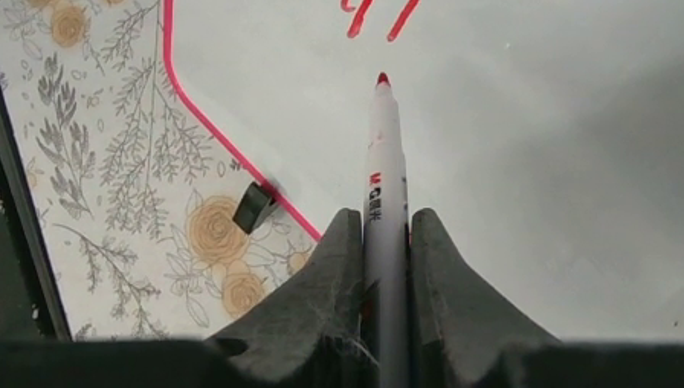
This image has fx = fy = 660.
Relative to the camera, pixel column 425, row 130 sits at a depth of 246 millimetres.
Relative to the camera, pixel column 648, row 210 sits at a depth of 193 millimetres.
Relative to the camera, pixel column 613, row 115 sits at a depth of 185 millimetres.
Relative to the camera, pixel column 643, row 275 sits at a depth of 207 millimetres.
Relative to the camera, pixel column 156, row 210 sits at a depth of 410 millimetres.
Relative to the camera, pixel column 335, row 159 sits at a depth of 300 millimetres.
